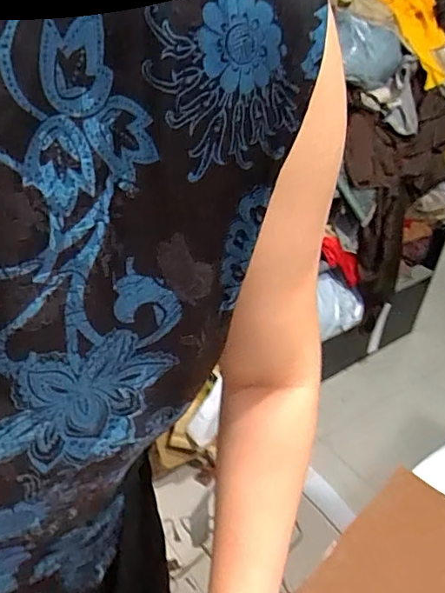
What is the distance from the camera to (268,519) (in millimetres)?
401

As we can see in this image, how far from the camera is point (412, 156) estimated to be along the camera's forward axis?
1.487 metres

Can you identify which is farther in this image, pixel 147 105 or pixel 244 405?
pixel 244 405

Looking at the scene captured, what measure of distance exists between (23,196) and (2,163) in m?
0.013

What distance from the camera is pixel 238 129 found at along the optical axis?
208mm

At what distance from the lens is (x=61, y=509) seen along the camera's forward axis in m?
0.273

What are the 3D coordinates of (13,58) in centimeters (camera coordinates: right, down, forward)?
(-6.2, -7.0, 15.0)

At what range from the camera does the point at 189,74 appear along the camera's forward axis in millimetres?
192

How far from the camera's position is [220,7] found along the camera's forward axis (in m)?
0.187

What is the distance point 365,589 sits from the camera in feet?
1.866

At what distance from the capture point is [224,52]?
192 millimetres

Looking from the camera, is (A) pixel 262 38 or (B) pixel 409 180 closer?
(A) pixel 262 38

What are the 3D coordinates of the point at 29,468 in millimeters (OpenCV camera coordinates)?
(-87, 77, 232)

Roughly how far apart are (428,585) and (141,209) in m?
0.580

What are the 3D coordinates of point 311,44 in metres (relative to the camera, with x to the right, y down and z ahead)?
(0.036, -0.102, 0.208)

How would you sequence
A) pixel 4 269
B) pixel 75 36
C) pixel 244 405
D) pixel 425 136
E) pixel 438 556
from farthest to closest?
pixel 425 136 > pixel 438 556 > pixel 244 405 > pixel 4 269 > pixel 75 36

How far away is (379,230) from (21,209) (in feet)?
4.977

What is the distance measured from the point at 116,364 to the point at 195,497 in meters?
1.357

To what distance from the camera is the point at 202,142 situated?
0.204 m

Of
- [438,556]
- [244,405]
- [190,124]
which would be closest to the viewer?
[190,124]

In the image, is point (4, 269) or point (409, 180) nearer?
point (4, 269)

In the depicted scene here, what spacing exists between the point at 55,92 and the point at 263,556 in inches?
14.29

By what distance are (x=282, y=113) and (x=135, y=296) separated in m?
0.097
